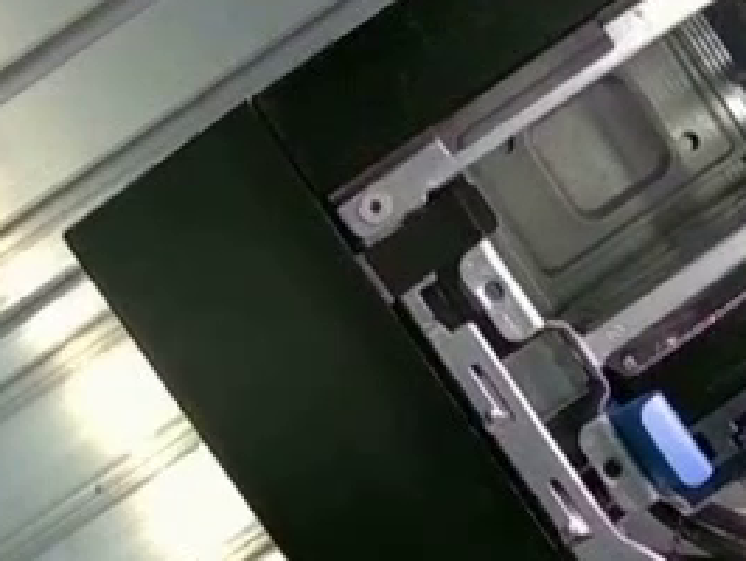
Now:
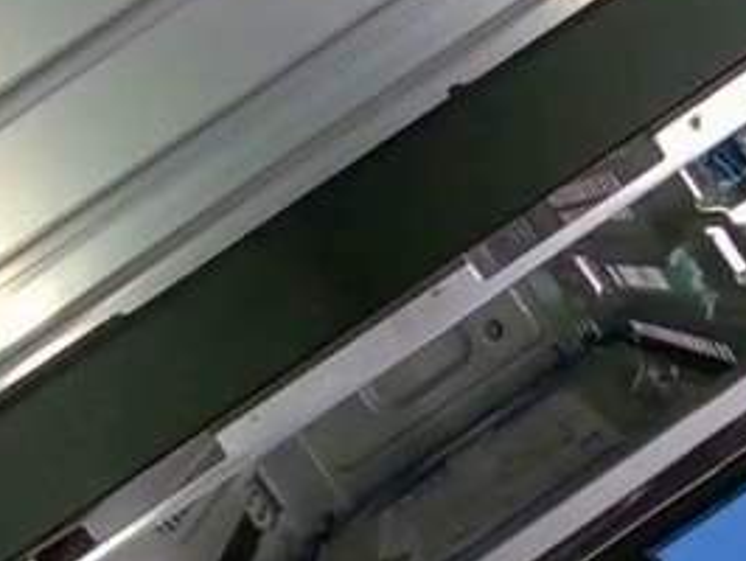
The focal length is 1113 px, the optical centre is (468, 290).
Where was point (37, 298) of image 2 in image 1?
hidden
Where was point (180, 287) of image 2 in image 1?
out of view
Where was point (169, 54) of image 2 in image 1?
out of view
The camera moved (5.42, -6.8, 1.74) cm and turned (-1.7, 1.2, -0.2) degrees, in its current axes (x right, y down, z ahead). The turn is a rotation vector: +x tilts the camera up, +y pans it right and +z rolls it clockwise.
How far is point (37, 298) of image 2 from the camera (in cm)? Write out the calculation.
Match in image 1: hidden, so can't triangulate
Depth: about 32.5 cm
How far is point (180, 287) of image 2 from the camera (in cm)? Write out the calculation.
Match in image 1: out of view, so can't triangulate
Depth: about 15.3 cm
